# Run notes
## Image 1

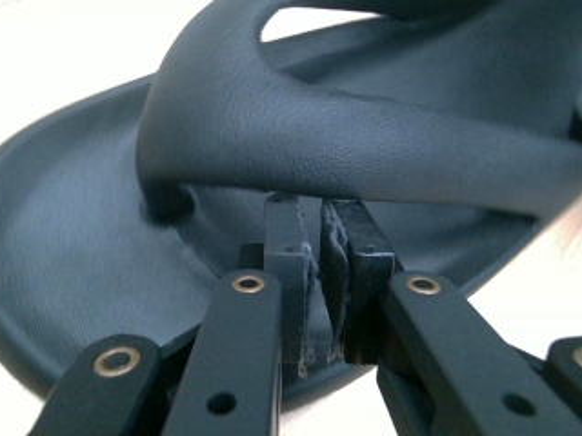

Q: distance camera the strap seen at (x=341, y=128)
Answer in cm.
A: It's 9.2cm away.
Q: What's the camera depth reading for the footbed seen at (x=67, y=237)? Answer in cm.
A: That's 10.7cm.
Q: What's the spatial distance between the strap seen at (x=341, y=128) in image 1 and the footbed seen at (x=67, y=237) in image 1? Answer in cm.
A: I'd say 8.0cm.
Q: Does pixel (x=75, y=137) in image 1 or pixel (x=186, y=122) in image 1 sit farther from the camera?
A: pixel (x=75, y=137) in image 1
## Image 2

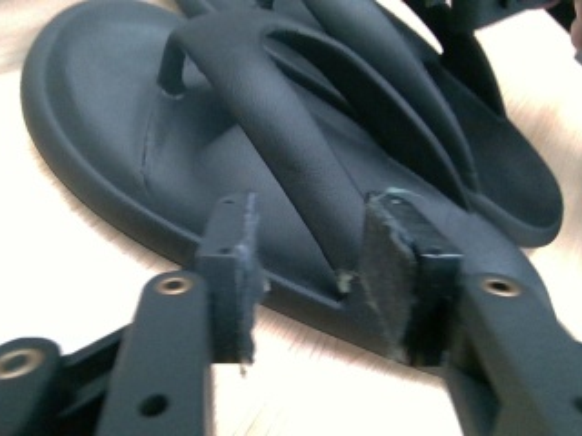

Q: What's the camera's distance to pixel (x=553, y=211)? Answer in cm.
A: Approximately 26.4cm.
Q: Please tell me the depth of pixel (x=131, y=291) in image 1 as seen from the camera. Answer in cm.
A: I'd say 11.1cm.
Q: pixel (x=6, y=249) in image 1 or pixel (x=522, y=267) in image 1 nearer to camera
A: Pixel (x=6, y=249) in image 1.
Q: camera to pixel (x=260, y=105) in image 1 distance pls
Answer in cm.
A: Looks like 8.9cm.
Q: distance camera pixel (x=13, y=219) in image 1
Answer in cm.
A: 10.3cm or so.
